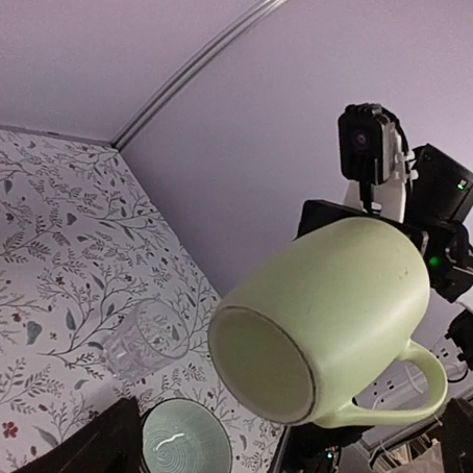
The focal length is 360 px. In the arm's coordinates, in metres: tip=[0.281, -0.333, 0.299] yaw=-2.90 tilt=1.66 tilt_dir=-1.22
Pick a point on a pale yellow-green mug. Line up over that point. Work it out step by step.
Pale yellow-green mug: pixel (325, 310)
Going straight down, the gripper lands: below the picture
Gap right in the picture ≈ -0.004 m
Gap up in the picture ≈ 0.043 m
Picture right, in the arm's axes = (cos(yaw), sin(yaw)) = (cos(-2.90), sin(-2.90)) = (-0.971, -0.239)
Picture up, in the arm's axes = (-sin(yaw), cos(yaw)) = (0.239, -0.971)
Move = gap right * picture right + gap up * picture up = -0.004 * (-0.971, -0.239) + 0.043 * (0.239, -0.971) = (0.014, -0.041) m
New position = tip + move = (0.281, -0.333) + (0.014, -0.041) = (0.295, -0.374) m
Length of the move = sqrt(0.014^2 + (-0.041)^2) = 0.043 m
Lined up before the move (within 0.02 m)? 0.043 >= 0.02, so no
